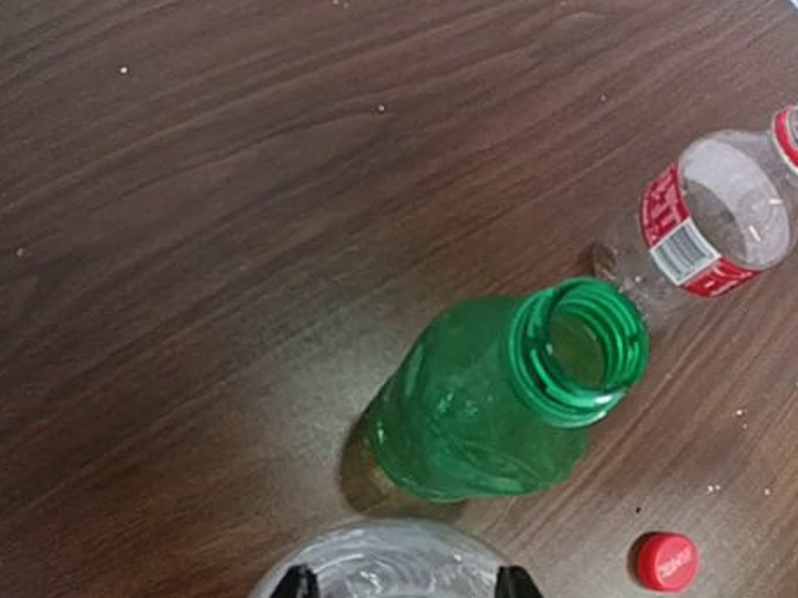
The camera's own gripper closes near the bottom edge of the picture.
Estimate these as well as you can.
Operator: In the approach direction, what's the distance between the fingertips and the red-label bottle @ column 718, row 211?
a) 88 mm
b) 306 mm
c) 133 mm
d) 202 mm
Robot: c
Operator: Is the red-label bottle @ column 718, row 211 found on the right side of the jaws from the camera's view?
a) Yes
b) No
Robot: a
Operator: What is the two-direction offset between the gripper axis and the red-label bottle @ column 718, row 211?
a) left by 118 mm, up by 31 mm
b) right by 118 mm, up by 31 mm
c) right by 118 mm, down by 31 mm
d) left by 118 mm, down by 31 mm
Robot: b
